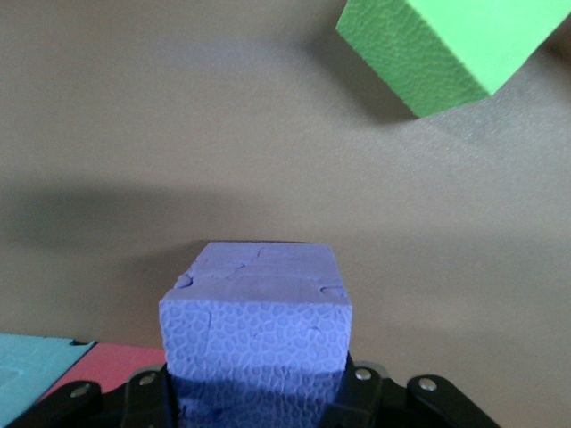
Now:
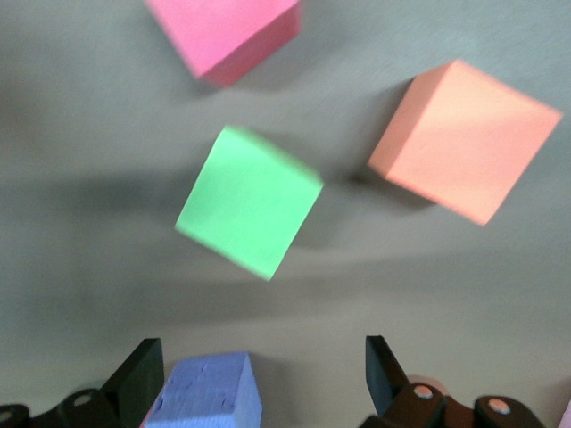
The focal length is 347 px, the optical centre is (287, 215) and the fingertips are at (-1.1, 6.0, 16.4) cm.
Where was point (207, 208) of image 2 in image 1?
out of view
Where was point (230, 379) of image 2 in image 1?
[320, 267]
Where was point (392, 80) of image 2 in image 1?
out of view
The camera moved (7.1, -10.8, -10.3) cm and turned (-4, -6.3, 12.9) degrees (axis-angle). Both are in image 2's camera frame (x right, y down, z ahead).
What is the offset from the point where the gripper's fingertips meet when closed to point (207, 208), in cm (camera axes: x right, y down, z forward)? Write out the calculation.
In image 1: out of view, so can't triangulate
Estimated depth ≈ 18.2 cm
Right of the camera = (x - centre x) × depth / focal length = (207 - 287) × 18.2 / 347 = -4.2 cm
Down from the camera = (y - centre y) × depth / focal length = (208 - 215) × 18.2 / 347 = -0.4 cm
From the fingertips = (right, down, depth) - fingertips = (-4.2, -0.4, 18.2) - (-1.1, 6.0, 16.4) = (-3.1, -6.4, 1.8) cm
Between the fingers? no
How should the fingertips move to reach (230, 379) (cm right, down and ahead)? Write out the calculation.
In image 1: (320, 267)
Lens distortion: small
Without the rotation = (320, 267) rotated by (4, 6.3, -12.9) degrees = (367, 230)
Disparity in y = 230 - 379 = -149 px
Pixels from centre = 230 - 215 = 15 px
Depth = (focal length × move down - pixels from centre × move ahead) / disparity = (347 × (-10.8) - 15 × (-10.3)) / (-149) = (-3747.6 - (-154.5)) / (-149) = -3593.1 / (-149) = 24.1 cm
Right of the camera ≈ -4.0 cm
Down from the camera ≈ 11.6 cm
From the fingertips = (right, down, depth) - fingertips = (-4.0, 11.6, 24.1) - (-1.1, 6.0, 16.4) = (-2.9, 5.6, 7.7) cm
Between the fingers? no
